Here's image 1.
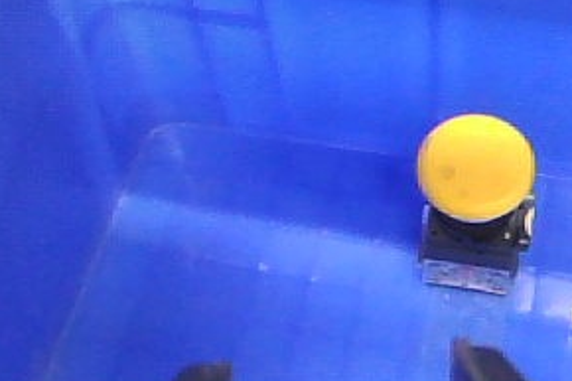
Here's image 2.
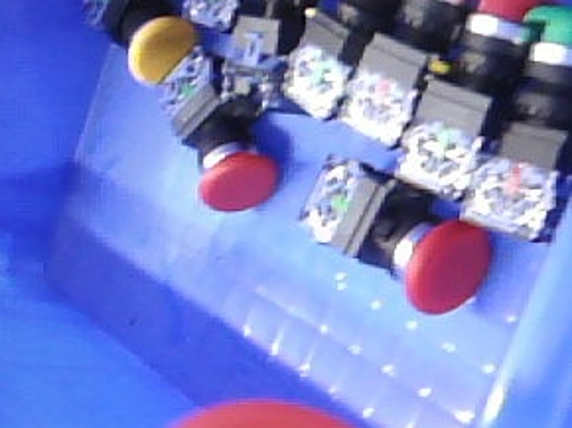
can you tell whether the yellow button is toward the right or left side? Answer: left
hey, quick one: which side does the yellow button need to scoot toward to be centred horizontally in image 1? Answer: left
